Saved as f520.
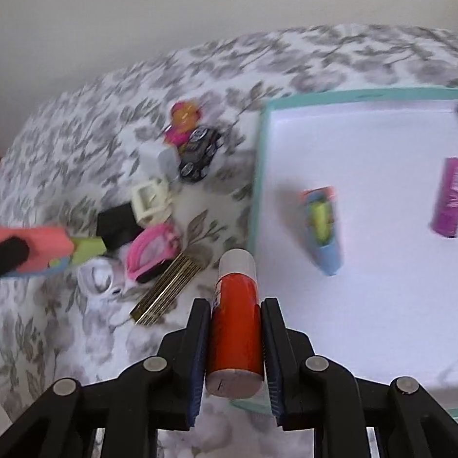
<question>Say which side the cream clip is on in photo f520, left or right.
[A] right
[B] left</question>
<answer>[B]</answer>
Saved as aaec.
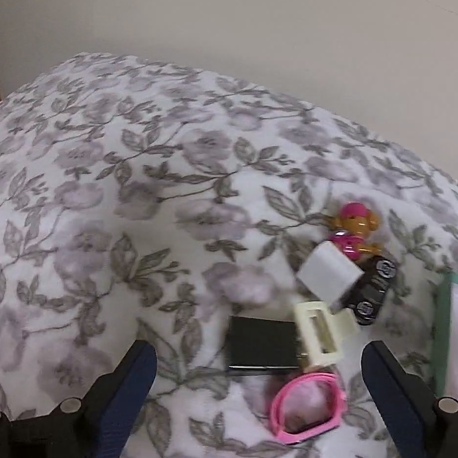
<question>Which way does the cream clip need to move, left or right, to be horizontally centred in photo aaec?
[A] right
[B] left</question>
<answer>[B]</answer>
